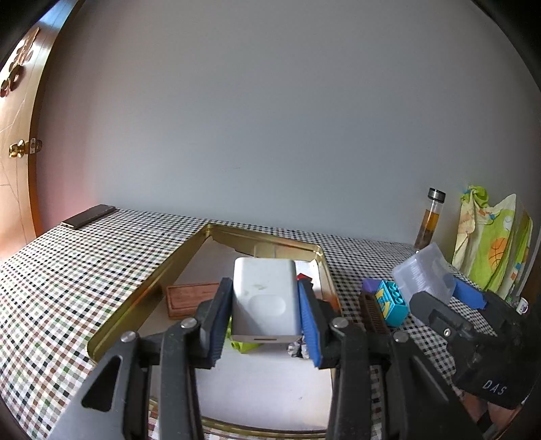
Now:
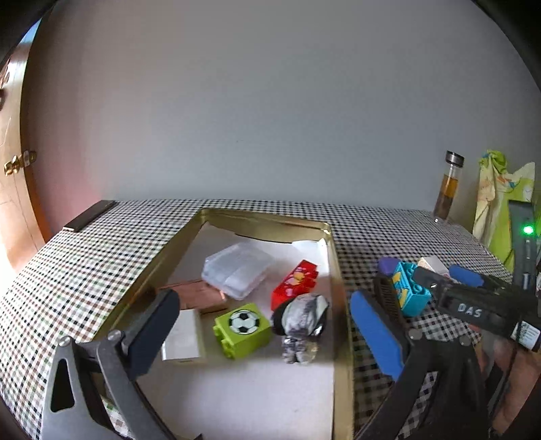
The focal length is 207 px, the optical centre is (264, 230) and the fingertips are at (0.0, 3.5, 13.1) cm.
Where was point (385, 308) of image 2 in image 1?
[370, 319]
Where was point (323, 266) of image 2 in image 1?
[315, 283]
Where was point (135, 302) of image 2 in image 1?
[143, 299]
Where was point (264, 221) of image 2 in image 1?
[262, 241]
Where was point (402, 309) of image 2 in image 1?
[385, 319]
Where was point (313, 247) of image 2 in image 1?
[305, 267]
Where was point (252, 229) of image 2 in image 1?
[250, 247]
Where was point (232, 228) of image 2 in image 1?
[232, 245]
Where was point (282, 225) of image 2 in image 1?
[278, 245]
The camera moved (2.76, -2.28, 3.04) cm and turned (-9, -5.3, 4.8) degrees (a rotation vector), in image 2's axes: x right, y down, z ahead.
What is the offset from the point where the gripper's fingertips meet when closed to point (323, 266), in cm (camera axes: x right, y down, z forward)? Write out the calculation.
In image 1: (315, 283)
Lens distortion: small
Corrected for the turn = (315, 283) rotated by (9, 5.3, -4.8) degrees = (337, 245)
Shift in y = 245 - 266 = -21 px
Pixels from centre = 245 - 230 = 15 px
Depth = (focal length · move down - pixels from centre · move ahead) / shift = (207 · (-2.28) - 15 · 3.04) / (-21) = (-471.96 - 45.6) / (-21) = -517.56 / (-21) = 24.6 cm
Right of the camera ≈ 7.2 cm
Down from the camera ≈ 4.5 cm
From the fingertips = (right, down, depth) - fingertips = (7.2, 4.5, 24.6) - (0.0, 3.5, 13.1) = (7.2, 1.0, 11.5) cm
Would the fingertips close on that exact spot? no
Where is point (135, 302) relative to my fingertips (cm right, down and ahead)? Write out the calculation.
In image 1: (143, 299)
Lens distortion: too large to triangulate
Depth ≈ 15.3 cm
Right of the camera ≈ -11.8 cm
Down from the camera ≈ 6.5 cm
From the fingertips = (right, down, depth) - fingertips = (-11.8, 6.5, 15.3) - (0.0, 3.5, 13.1) = (-11.8, 3.0, 2.2) cm
Would the fingertips close on that exact spot? no
